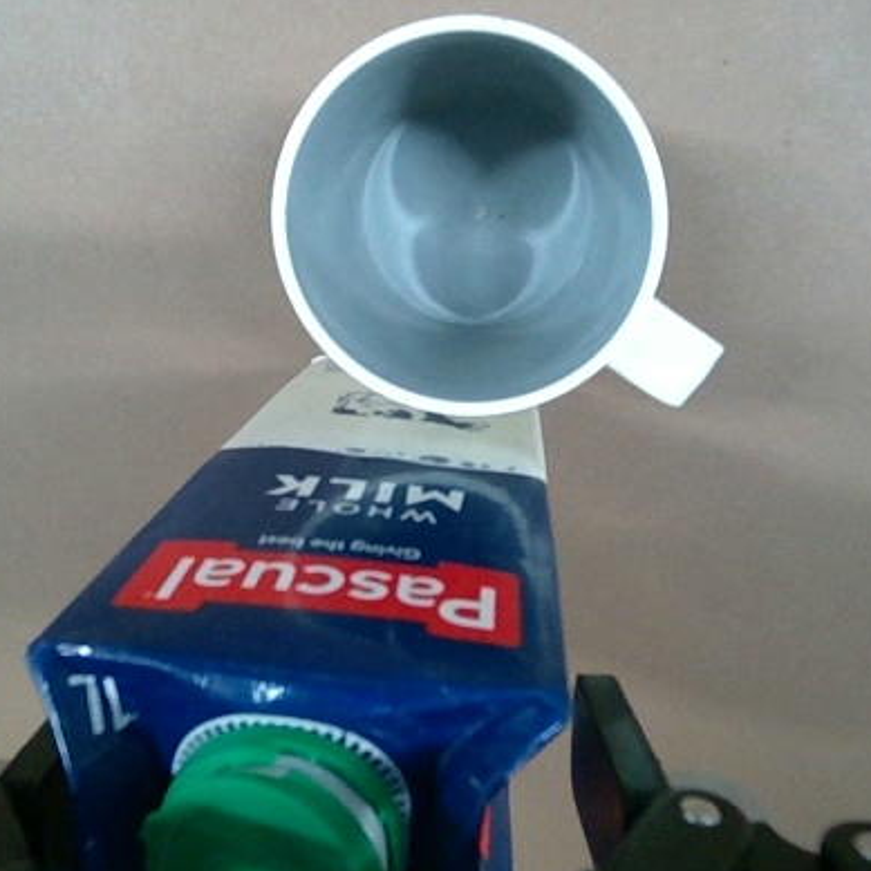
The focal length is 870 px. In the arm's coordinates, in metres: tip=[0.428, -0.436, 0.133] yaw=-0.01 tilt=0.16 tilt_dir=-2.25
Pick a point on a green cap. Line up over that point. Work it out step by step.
Green cap: pixel (274, 831)
Spot straight below the gripper: (418, 498)
Error right in the image ≈ 0.002 m
Error up in the image ≈ 0.026 m (measured in the arm's xy plane; from this camera angle, the point appears below the landing spot)
Image right, in the arm's axes = (cos(yaw), sin(yaw)) = (cos(-0.01), sin(-0.01)) = (1.000, -0.010)
Image up, in the arm's axes = (-sin(yaw), cos(yaw)) = (0.010, 1.000)
Move = error right * image right + error up * image up = 0.002 * (1.000, -0.010) + 0.026 * (0.010, 1.000) = (0.002, 0.026) m
New position = tip + move = (0.428, -0.436) + (0.002, 0.026) = (0.430, -0.410) m
Distance to move = sqrt(0.002^2 + 0.026^2) = 0.026 m
Lined up before the move (within 0.02 m)? 0.026 >= 0.02, so no
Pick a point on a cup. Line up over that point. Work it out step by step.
Cup: pixel (473, 209)
Spot straight below the gripper: (418, 498)
Error right in the image ≈ 0.020 m
Error up in the image ≈ 0.096 m
Image right, in the arm's axes = (cos(yaw), sin(yaw)) = (cos(-0.01), sin(-0.01)) = (1.000, -0.010)
Image up, in the arm's axes = (-sin(yaw), cos(yaw)) = (0.010, 1.000)
Move = error right * image right + error up * image up = 0.020 * (1.000, -0.010) + 0.096 * (0.010, 1.000) = (0.021, 0.096) m
New position = tip + move = (0.428, -0.436) + (0.021, 0.096) = (0.449, -0.340) m
Distance to move = sqrt(0.021^2 + 0.096^2) = 0.098 m
Lined up before the move (within 0.02 m)? 0.098 >= 0.02, so no
